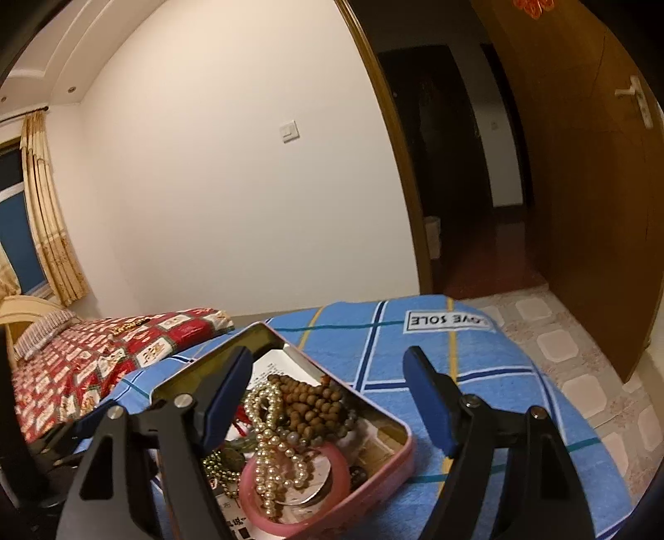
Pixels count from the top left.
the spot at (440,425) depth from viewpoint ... 6.9 centimeters
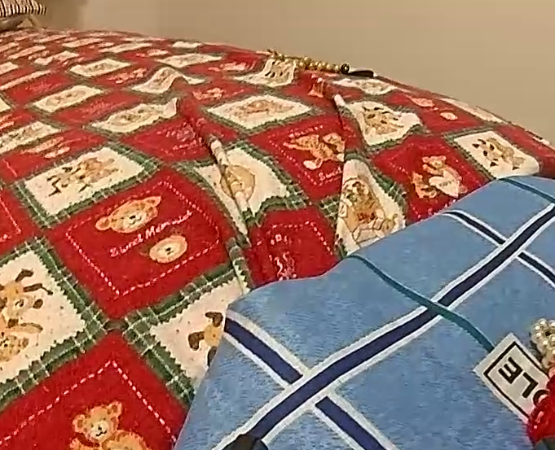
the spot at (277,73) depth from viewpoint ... 57.1 centimeters
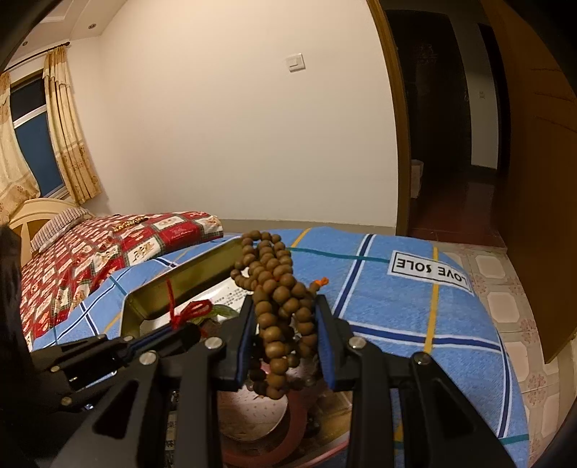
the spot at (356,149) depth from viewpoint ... 100.1 centimeters
